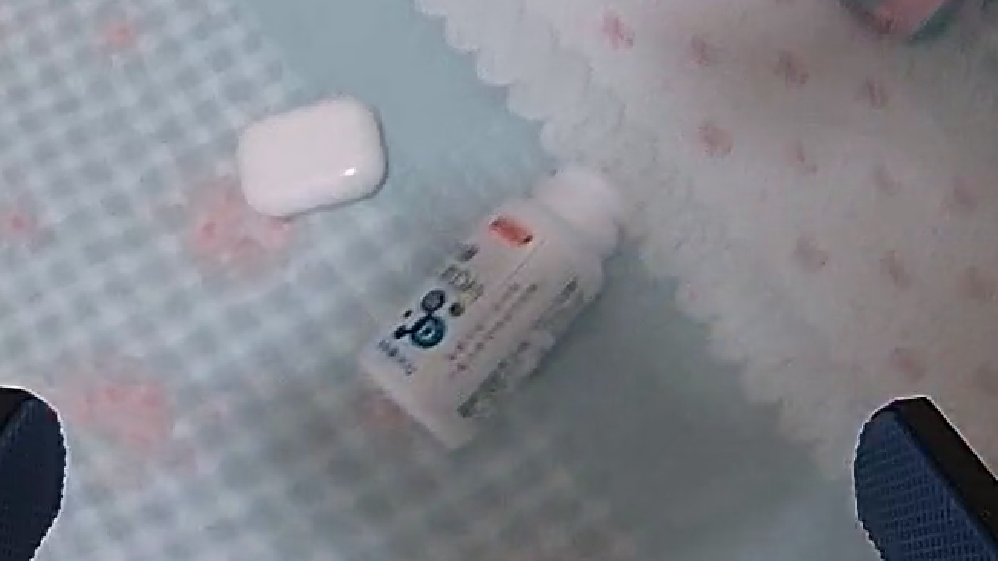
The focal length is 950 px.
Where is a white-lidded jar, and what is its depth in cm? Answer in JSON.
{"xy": [502, 298], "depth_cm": 35.2}
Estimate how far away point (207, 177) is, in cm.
40.6
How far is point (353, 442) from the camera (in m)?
0.36
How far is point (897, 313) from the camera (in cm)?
37.3
